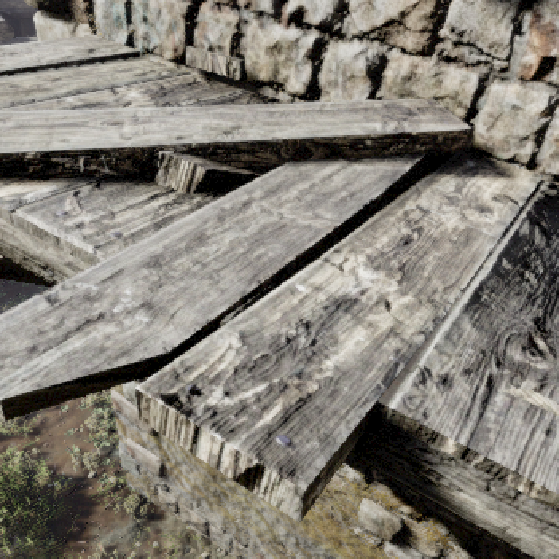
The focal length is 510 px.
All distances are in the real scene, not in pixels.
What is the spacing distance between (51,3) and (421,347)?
13.7 ft

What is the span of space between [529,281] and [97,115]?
1989 mm

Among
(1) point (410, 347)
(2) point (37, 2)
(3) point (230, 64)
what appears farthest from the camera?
(2) point (37, 2)

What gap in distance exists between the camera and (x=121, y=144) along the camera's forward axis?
219 cm

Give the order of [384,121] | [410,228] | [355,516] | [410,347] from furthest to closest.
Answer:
1. [355,516]
2. [384,121]
3. [410,228]
4. [410,347]

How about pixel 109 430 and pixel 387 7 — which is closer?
pixel 387 7

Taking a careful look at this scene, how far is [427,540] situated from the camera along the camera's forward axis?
4.45 meters

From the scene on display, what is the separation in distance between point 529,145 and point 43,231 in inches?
92.1

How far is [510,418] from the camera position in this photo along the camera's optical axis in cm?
124

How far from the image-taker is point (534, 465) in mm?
1115

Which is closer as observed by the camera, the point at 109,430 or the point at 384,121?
the point at 384,121

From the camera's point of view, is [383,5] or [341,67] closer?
[383,5]

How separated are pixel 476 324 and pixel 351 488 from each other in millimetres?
3727

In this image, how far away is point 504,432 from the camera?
120 centimetres

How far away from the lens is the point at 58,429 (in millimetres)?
9008

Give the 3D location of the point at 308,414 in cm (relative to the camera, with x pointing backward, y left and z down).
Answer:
(-117, -7, 32)

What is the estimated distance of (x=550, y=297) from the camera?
5.64ft

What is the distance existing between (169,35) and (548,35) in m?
2.51

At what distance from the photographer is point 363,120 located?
8.28 feet

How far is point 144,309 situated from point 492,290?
1.16m

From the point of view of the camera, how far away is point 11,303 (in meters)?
12.5

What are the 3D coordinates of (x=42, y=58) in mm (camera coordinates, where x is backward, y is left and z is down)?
(-3559, 1512, -1416)

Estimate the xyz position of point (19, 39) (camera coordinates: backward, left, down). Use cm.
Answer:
(-1296, 599, -557)
